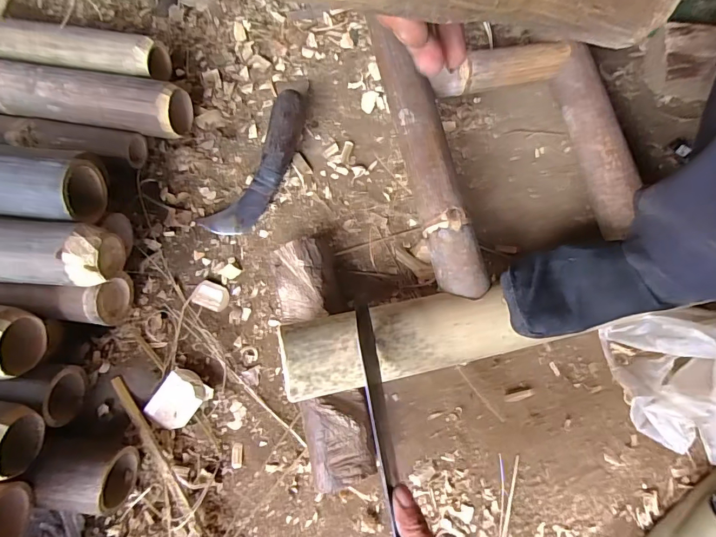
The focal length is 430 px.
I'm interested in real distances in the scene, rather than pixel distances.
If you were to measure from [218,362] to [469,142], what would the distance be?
17.63 inches

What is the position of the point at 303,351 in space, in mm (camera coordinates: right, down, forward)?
(-52, 79, 405)

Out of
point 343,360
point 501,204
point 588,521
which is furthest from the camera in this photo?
point 501,204

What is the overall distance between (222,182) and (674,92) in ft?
2.005

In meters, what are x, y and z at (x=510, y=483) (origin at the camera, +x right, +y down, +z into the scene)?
(0.175, 0.245, 0.490)

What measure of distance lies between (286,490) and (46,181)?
1.381 feet

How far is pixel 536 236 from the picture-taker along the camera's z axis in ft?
1.838

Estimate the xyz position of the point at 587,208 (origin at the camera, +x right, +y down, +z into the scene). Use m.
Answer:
(0.302, -0.080, 0.566)

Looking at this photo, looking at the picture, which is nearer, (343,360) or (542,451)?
(343,360)

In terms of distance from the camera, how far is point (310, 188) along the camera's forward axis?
587 millimetres

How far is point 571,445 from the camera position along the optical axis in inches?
19.62

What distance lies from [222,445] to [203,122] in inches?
17.39

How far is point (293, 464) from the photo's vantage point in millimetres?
495

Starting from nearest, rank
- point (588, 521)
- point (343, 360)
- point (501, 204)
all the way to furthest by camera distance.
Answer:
point (343, 360), point (588, 521), point (501, 204)

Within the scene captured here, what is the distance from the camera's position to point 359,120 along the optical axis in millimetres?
618

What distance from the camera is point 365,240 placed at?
1.853ft

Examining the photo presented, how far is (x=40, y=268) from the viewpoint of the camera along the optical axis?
43.9 cm

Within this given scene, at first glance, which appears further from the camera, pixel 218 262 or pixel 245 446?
pixel 218 262

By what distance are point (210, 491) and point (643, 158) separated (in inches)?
27.34

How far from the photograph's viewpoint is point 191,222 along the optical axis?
1.893 ft

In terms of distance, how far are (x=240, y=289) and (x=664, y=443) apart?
1.754 feet

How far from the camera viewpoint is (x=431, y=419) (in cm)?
50.7

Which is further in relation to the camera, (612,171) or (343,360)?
(612,171)
